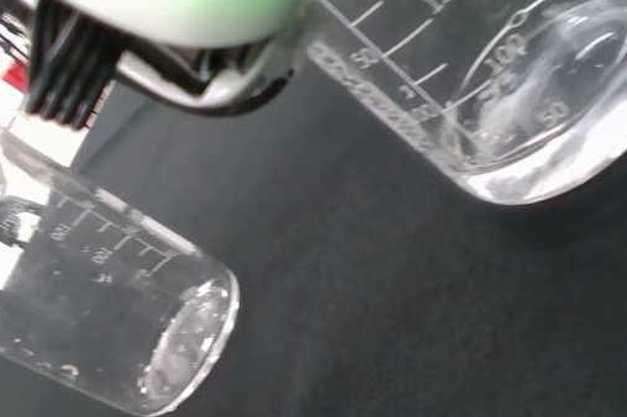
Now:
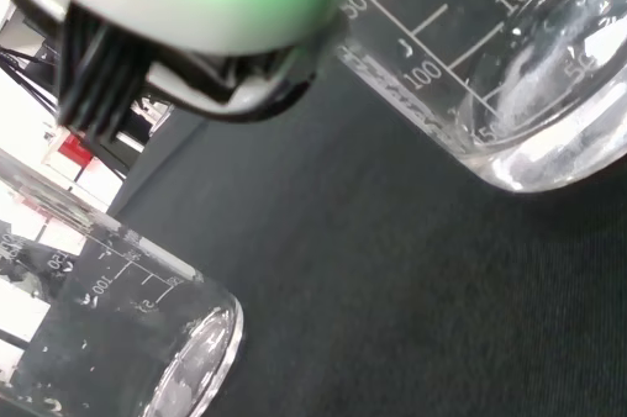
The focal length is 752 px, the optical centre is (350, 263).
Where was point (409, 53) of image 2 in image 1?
[412, 95]
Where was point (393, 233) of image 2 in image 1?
[381, 224]
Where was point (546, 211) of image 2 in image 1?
[520, 222]
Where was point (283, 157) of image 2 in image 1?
[264, 129]
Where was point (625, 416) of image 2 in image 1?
[584, 406]
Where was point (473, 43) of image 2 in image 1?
[467, 91]
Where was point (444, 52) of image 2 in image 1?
[442, 96]
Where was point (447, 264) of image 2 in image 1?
[433, 260]
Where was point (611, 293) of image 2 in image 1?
[575, 302]
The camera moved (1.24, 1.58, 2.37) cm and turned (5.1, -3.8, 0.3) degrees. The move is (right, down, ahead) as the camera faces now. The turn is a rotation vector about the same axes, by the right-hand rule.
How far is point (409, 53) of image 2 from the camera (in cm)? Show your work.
Match in image 1: (412, 95)
Lens distortion: small
Without the rotation = (412, 95) rotated by (-5.1, 3.8, -0.3) degrees = (461, 163)
Parallax in y = 163 - 53 = 110 px
Pixels from centre = 163 - 263 = -100 px
Depth = (focal length * move down - pixels from centre * move ahead) / parallax = (752 * 1.58 - (-100) * 2.37) / 110 = (1188.16 - (-237)) / 110 = 1425.16 / 110 = 13.0 cm
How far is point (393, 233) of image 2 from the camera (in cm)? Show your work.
Match in image 1: (381, 224)
Lens distortion: small
Without the rotation = (381, 224) rotated by (-5.1, 3.8, -0.3) degrees = (431, 291)
Parallax in y = 291 - 233 = 58 px
Pixels from centre = 291 - 263 = 28 px
Depth = (focal length * move down - pixels from centre * move ahead) / parallax = (752 * 1.58 - 28 * 2.37) / 58 = (1188.16 - 66.36) / 58 = 1121.8 / 58 = 19.3 cm
